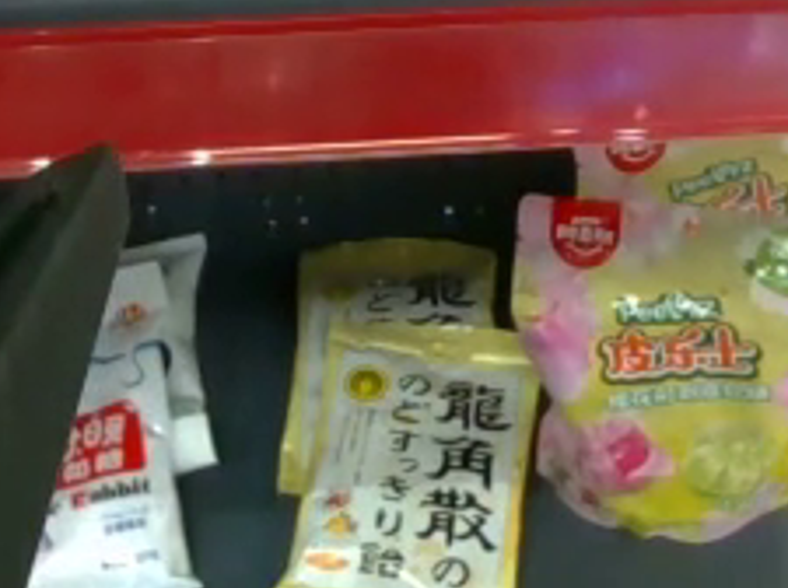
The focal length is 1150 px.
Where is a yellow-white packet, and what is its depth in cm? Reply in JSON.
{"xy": [411, 516], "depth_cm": 66.5}
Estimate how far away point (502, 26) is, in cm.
31.4
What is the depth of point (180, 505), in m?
0.685
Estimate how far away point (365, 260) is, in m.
0.807
